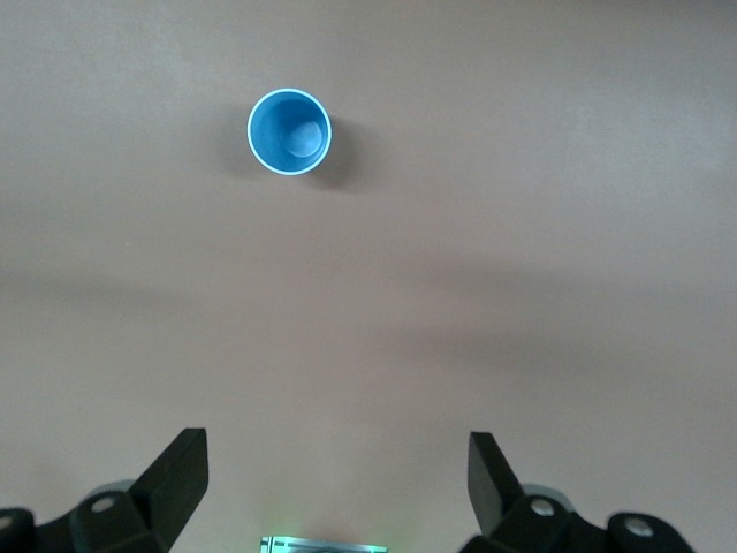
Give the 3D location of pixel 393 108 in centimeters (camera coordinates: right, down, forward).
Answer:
(2.5, -19.7, 51.6)

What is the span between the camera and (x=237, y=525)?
66.6 centimetres

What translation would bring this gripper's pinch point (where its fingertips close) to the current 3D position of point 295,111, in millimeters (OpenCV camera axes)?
(-73, -243, 322)

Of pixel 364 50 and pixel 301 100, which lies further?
pixel 364 50

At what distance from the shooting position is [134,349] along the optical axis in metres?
0.584

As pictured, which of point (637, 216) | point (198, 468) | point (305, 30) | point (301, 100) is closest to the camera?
point (198, 468)

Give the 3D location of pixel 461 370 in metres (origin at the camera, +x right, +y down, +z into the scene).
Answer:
(0.122, 0.125, 0.607)

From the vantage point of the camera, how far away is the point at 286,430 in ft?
2.046

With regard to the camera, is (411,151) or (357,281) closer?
(411,151)

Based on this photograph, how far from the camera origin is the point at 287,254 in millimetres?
557

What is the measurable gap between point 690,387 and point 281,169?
63.0cm

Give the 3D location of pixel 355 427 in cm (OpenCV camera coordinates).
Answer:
(-2.3, 21.1, 62.7)

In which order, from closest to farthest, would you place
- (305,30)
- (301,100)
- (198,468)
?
(198,468) < (301,100) < (305,30)

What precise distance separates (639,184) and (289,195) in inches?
16.99

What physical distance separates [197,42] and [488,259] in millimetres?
424

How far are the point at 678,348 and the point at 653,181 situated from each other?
238 millimetres

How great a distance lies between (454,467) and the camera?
0.649 meters

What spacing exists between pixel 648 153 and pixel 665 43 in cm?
12.2

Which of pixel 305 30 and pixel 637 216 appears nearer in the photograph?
pixel 305 30

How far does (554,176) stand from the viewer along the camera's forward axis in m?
0.542

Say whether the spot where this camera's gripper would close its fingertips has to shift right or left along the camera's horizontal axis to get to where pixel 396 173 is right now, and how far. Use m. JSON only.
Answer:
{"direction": "right", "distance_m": 0.041}

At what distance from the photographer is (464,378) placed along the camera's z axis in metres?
0.611

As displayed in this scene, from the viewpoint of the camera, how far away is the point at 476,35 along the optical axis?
49.7 centimetres

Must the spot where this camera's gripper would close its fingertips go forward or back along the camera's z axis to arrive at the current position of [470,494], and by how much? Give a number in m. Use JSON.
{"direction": "back", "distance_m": 0.022}

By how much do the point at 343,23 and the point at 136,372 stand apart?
0.508 meters

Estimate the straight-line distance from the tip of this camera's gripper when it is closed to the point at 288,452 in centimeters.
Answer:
51.7

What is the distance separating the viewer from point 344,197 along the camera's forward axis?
0.541 meters
